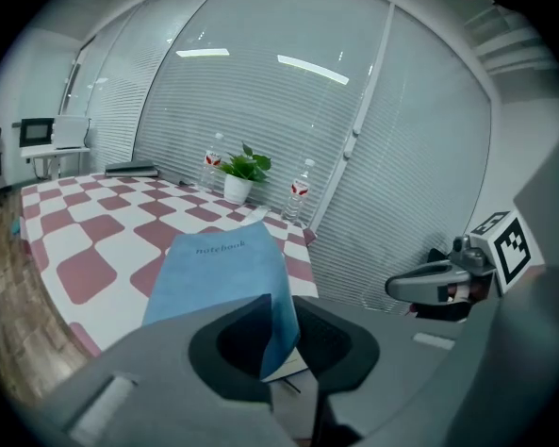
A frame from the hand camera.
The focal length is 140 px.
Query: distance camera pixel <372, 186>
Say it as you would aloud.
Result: Fifty-six centimetres
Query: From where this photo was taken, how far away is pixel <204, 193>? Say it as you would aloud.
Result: Forty-nine centimetres
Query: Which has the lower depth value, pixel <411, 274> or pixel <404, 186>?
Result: Pixel <411, 274>
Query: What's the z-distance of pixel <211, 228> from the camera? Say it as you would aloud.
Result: Twenty-nine centimetres
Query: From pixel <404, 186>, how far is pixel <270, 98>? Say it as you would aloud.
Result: Seventy-three centimetres
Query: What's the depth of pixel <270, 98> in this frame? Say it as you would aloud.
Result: Forty-eight centimetres
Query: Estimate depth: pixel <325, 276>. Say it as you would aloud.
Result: Seventy-one centimetres
